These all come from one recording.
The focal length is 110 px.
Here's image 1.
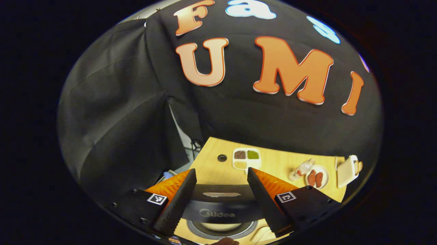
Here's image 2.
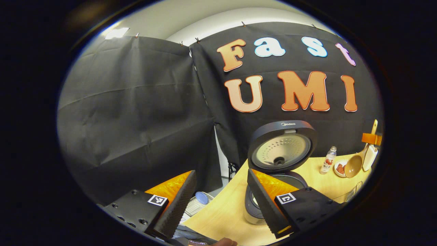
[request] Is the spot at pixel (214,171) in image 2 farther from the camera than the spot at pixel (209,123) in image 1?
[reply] Yep.
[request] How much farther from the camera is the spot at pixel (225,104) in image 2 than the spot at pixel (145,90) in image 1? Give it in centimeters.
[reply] 42.1 centimeters.
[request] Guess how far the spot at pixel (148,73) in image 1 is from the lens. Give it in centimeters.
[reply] 59.4 centimeters.
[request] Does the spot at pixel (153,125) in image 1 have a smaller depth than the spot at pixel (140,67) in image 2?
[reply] Nope.
